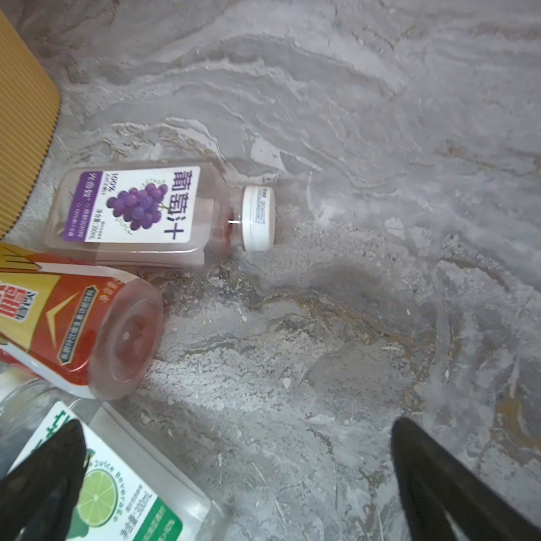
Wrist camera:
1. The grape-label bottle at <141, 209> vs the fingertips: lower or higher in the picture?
The grape-label bottle at <141, 209> is higher in the picture.
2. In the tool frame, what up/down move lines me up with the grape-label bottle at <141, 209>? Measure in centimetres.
Go 2.3 cm up.
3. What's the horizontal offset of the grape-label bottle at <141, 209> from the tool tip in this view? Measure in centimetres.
Probably 6.1 cm left.
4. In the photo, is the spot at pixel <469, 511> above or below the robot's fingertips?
The spot at pixel <469, 511> appears below the robot's fingertips in the photo.
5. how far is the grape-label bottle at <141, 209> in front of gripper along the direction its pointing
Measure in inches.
Around 5.4 in forward.
